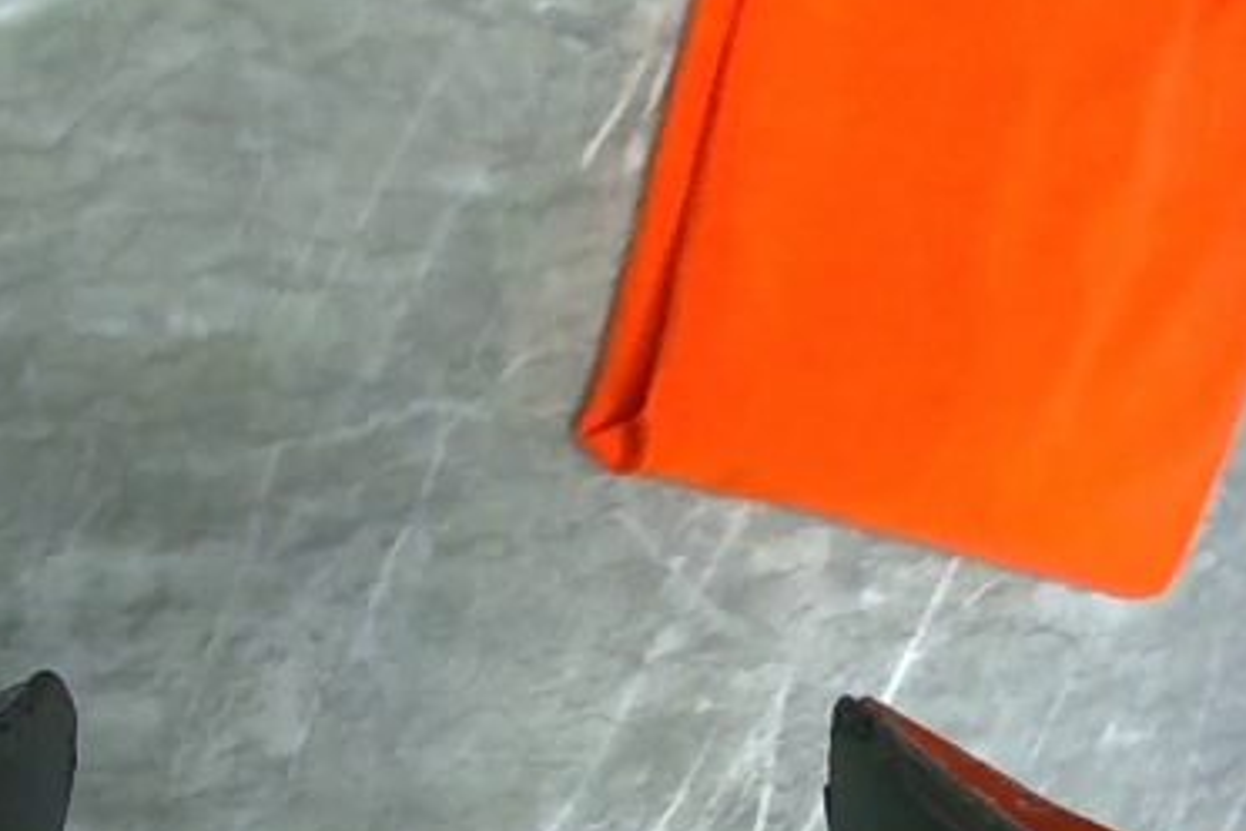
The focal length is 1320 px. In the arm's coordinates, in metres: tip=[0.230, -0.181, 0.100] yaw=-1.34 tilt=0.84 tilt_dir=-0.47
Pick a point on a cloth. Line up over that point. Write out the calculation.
Cloth: at (1056, 45)
Spot straight below the gripper: (154, 548)
Error right in the picture ≈ 0.202 m
Error up in the picture ≈ 0.091 m
Picture right, in the arm's axes = (cos(yaw), sin(yaw)) = (cos(-1.34), sin(-1.34)) = (0.229, -0.973)
Picture up, in the arm's axes = (-sin(yaw), cos(yaw)) = (0.973, 0.229)
Move = error right · picture right + error up · picture up = 0.202 · (0.229, -0.973) + 0.091 · (0.973, 0.229) = (0.135, -0.176) m
Target = tip + move = (0.230, -0.181) + (0.135, -0.176) = (0.365, -0.357) m
Length of the move = √(0.135² + (-0.176)²) = 0.222 m
Lined up before moving (within 0.02 m)? 0.222 ≥ 0.02, so no
